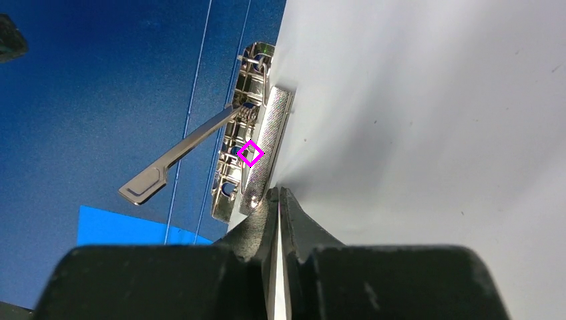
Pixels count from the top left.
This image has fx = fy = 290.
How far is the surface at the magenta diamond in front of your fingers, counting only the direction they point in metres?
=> 0.015 m
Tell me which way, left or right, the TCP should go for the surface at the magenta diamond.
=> left
